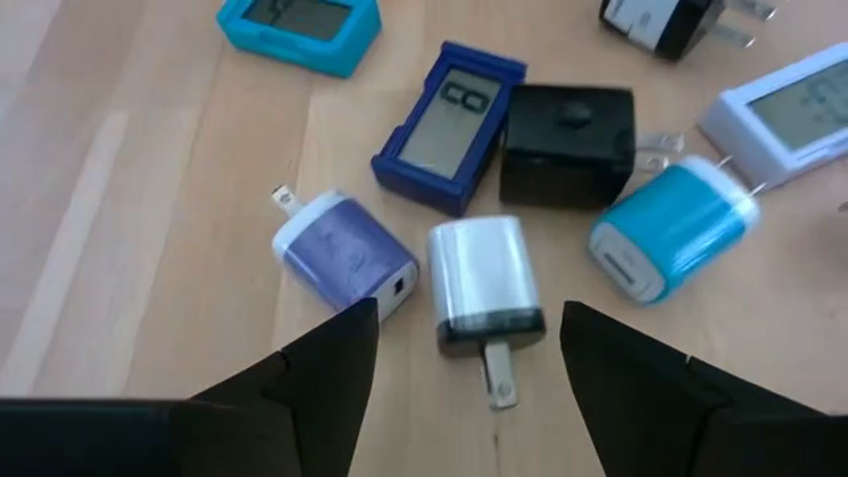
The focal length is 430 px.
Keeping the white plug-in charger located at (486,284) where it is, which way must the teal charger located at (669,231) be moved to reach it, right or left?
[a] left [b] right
a
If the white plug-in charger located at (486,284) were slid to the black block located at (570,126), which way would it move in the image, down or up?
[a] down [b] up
b
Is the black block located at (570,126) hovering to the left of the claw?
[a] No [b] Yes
a
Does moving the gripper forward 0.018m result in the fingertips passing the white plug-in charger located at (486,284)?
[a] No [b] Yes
b
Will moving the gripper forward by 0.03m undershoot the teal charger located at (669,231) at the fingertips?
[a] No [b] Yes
a
